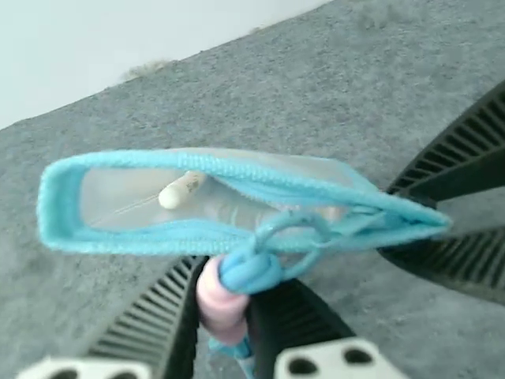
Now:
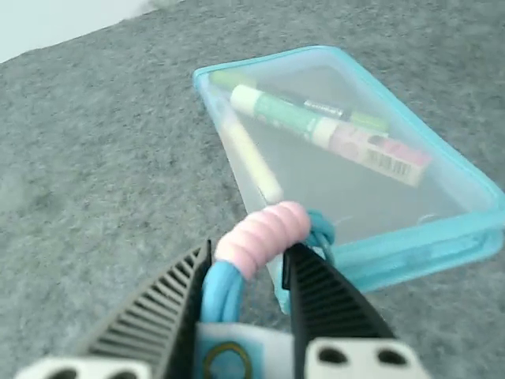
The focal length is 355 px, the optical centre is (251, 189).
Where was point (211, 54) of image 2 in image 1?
[188, 116]
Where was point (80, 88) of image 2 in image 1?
[69, 153]
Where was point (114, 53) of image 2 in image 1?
[99, 119]
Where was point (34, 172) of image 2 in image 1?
[26, 236]
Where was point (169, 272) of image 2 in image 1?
on the gripper
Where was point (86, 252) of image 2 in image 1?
[78, 309]
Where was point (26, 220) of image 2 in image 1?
[19, 283]
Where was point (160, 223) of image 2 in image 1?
[148, 276]
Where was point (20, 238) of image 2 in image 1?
[14, 301]
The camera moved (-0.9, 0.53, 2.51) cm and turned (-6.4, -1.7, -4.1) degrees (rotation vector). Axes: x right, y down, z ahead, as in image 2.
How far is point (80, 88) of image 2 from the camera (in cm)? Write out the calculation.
Same point in image 1: (69, 153)
Lens distortion: small
With the camera's turn undone = (69, 153) rotated by (6.4, 1.7, 4.1) degrees = (83, 100)
Disparity in y = 100 − 88 = 12 px
Pixels from centre = 100 − 189 = -89 px
Depth = (focal length × move down − pixels from centre × move ahead) ÷ disparity = (355 × 0.53 − (-89) × 2.51) ÷ 12 = (188.15 − (-223.39)) ÷ 12 = 411.54 ÷ 12 = 34.3 cm
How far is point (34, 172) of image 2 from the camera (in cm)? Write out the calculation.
Same point in image 1: (26, 236)
Lens distortion: small
With the camera's turn undone = (26, 236) rotated by (6.4, 1.7, 4.1) degrees = (40, 180)
Disparity in y = 180 − 172 = 8 px, too small to triangulate
Depth by eye ≈ 28.7 cm
